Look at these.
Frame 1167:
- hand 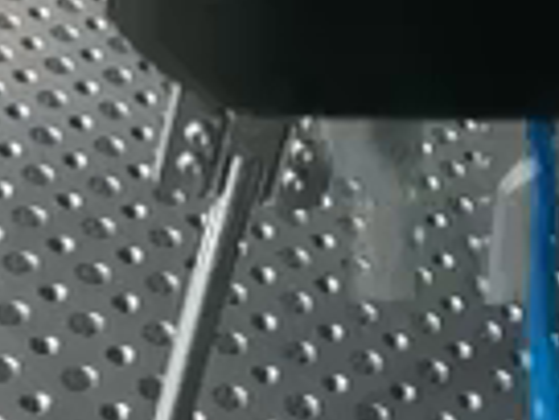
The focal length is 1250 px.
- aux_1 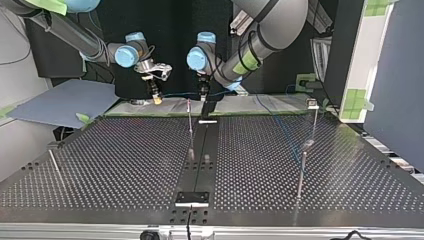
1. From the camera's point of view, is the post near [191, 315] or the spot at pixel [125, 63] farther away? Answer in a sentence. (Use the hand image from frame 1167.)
Out of the spot at pixel [125, 63] and the post near [191, 315], the one further from the camera is the spot at pixel [125, 63].
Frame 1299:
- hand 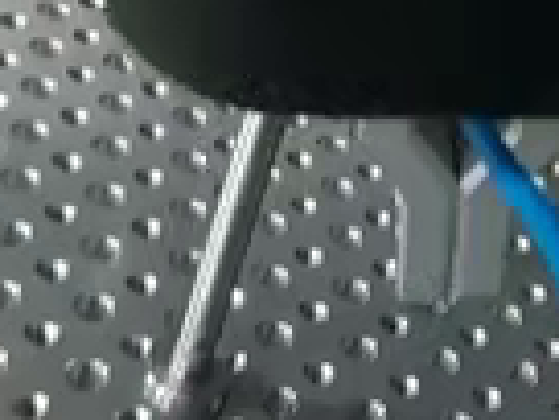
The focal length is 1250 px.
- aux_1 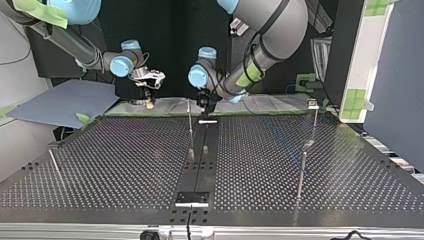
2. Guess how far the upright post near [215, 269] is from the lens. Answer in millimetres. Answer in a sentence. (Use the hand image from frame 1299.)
The upright post near [215, 269] appears at a camera distance of 236 mm.
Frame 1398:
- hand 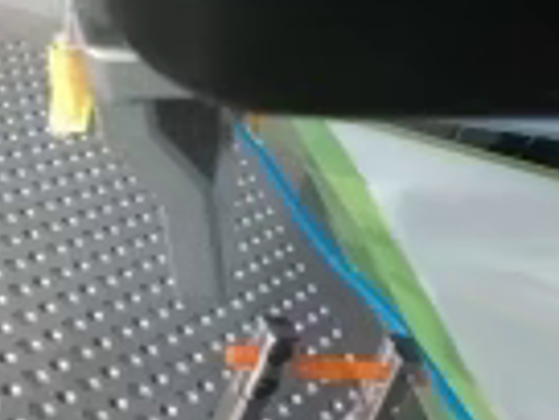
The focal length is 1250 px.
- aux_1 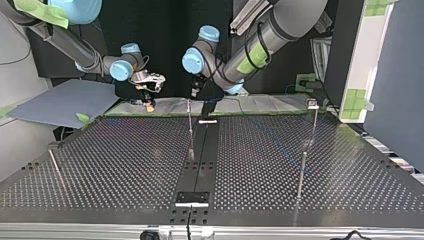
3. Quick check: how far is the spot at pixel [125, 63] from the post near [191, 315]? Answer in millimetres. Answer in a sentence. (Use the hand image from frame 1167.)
distance from the spot at pixel [125, 63] to the post near [191, 315] is roughly 203 mm
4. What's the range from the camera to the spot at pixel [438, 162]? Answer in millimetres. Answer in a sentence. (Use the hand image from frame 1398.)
Relative to the camera, the spot at pixel [438, 162] sits at a depth of 890 mm.
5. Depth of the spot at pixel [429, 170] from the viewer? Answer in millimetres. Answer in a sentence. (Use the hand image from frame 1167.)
The z-distance from the camera to the spot at pixel [429, 170] is 438 mm.
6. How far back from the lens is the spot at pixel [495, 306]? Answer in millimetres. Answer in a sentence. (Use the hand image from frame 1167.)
Seen from the camera, the spot at pixel [495, 306] lies at a depth of 389 mm.
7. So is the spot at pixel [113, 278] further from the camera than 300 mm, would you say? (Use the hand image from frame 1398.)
yes
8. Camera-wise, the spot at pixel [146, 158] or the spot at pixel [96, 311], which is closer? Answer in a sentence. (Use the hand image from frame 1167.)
Between the spot at pixel [96, 311] and the spot at pixel [146, 158], the nearer to the camera turns out to be the spot at pixel [96, 311].
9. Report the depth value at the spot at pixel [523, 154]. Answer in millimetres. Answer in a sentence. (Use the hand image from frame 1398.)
The camera sees the spot at pixel [523, 154] at a depth of 1014 mm.
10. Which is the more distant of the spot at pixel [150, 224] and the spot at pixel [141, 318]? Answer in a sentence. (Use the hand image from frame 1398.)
Looking at the spot at pixel [150, 224] and the spot at pixel [141, 318], the one further back is the spot at pixel [150, 224].
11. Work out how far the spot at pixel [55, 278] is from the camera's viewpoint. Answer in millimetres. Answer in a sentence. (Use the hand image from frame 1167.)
From where the picture was taken, the spot at pixel [55, 278] is about 356 mm away.
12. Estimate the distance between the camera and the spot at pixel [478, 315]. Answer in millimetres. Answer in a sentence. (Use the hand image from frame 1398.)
From where the picture was taken, the spot at pixel [478, 315] is about 679 mm away.
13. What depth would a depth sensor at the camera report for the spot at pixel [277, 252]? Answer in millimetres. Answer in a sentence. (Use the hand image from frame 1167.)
Seen from the camera, the spot at pixel [277, 252] lies at a depth of 385 mm.
